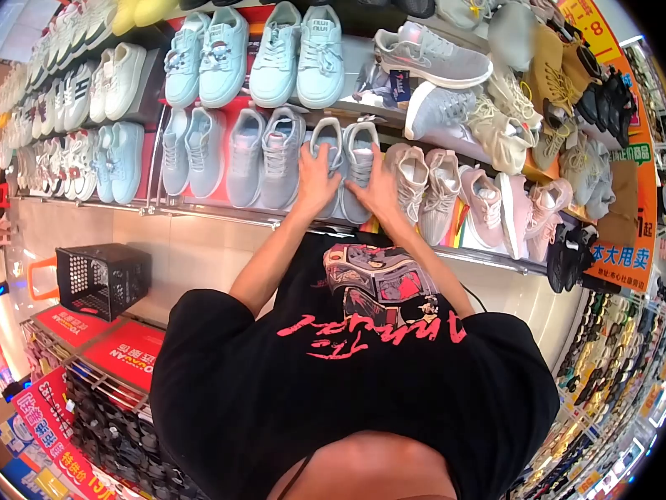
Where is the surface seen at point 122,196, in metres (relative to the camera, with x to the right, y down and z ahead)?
(-0.615, -0.160, 0.551)

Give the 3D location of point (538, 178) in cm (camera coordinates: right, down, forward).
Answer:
(60.9, -20.6, 55.0)

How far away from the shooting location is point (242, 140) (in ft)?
1.627

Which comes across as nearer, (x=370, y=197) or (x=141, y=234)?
(x=370, y=197)

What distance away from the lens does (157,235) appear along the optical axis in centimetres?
140.4

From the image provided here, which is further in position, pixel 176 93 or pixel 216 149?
pixel 216 149

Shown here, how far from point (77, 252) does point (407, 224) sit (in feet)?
5.471

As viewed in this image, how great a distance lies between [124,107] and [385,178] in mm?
682

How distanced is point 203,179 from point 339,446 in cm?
60.5

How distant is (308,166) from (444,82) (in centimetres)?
32.0

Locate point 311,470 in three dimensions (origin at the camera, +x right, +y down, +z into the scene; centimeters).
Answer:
(-1.1, 15.2, 12.7)

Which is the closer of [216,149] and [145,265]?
[216,149]

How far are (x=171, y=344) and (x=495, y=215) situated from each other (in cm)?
71.7

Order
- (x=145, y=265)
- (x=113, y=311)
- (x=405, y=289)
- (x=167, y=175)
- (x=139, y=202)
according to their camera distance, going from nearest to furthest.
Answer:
(x=405, y=289) → (x=167, y=175) → (x=139, y=202) → (x=113, y=311) → (x=145, y=265)

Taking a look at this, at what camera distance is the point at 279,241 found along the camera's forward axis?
1.464 feet

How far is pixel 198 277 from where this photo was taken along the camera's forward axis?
1.598 metres

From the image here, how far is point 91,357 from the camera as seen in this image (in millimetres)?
826

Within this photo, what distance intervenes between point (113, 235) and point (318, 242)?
180.2cm

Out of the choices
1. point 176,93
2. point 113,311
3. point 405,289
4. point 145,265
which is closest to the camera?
point 405,289

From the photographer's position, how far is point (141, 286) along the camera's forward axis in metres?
1.302

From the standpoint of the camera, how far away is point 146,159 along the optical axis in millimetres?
564

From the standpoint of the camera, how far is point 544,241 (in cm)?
60.0

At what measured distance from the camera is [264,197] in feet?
1.928
